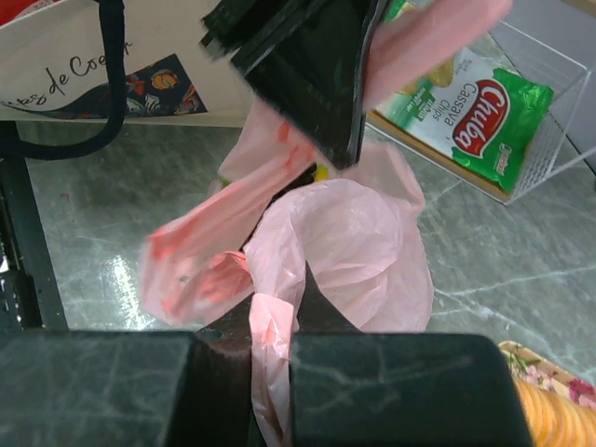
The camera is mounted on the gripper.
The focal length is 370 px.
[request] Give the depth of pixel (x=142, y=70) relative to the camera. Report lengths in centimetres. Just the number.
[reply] 33.3
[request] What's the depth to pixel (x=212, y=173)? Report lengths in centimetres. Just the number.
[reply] 45.4
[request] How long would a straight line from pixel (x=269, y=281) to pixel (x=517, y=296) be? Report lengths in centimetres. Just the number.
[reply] 44.0
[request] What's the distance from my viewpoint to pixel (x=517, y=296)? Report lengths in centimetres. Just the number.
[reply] 44.8
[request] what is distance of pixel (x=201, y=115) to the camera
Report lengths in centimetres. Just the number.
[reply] 44.8
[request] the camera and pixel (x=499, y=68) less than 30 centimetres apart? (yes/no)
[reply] No
